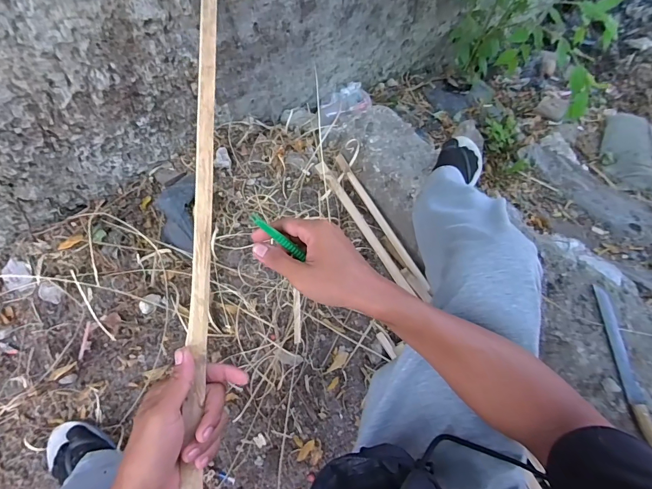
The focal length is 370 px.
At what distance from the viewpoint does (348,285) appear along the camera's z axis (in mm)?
349

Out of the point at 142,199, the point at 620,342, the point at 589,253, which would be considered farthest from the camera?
the point at 589,253

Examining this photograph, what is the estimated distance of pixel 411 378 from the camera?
0.45 m

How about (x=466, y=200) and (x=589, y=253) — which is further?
(x=589, y=253)

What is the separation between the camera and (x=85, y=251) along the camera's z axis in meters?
0.80

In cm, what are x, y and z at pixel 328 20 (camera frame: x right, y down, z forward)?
(0.7, -55.6, 91.0)

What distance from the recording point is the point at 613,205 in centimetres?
114.0

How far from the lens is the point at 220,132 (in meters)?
0.93

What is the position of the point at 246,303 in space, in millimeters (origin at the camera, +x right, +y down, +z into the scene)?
(-183, 135, 847)

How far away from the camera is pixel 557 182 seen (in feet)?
3.82

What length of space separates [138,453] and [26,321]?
2.143ft

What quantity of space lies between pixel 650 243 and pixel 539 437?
1041 millimetres

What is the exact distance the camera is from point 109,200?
0.84m

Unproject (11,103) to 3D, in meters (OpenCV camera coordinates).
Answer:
(-0.500, -0.224, 0.588)

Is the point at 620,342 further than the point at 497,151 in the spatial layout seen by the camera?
No

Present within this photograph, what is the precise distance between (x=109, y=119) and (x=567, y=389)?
85.5 centimetres

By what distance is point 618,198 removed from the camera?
3.848 ft

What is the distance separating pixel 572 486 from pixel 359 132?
31.19 inches

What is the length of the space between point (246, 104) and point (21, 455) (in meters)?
0.89

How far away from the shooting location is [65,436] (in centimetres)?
71.6

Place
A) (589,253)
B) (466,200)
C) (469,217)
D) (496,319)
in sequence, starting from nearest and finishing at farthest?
(496,319) < (469,217) < (466,200) < (589,253)

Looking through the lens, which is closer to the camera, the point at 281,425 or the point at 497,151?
the point at 281,425

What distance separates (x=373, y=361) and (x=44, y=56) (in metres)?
0.82
